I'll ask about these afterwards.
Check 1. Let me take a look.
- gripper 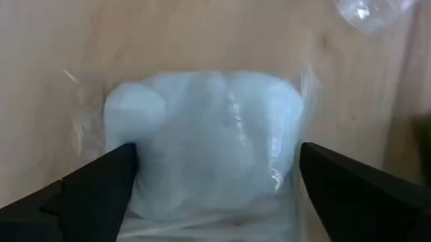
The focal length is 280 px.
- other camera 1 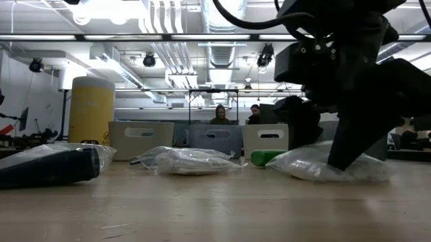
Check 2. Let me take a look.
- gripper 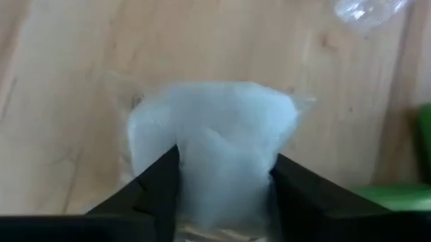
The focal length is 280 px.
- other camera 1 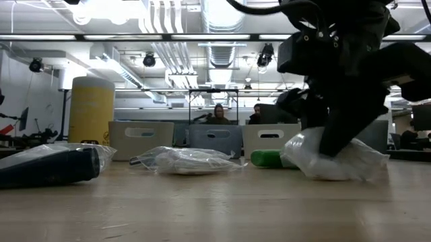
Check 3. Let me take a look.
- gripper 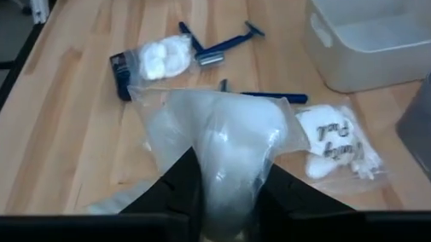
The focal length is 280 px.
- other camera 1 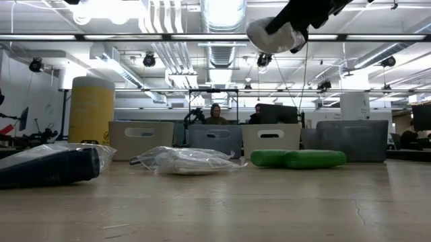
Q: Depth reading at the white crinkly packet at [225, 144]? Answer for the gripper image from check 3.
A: 9.1 cm
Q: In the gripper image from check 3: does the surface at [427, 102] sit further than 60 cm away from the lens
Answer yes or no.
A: No
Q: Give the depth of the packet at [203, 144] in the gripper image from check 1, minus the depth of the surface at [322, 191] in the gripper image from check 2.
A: 3.3 cm
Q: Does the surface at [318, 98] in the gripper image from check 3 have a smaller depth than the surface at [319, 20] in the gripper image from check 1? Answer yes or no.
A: No
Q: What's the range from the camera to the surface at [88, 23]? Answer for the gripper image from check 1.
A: 10.8 cm
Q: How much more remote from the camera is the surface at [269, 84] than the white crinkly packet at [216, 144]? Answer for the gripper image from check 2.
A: 3.7 cm
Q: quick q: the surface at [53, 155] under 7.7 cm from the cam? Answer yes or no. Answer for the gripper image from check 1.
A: No
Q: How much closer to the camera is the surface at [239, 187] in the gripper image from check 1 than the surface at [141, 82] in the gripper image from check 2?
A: 2.2 cm
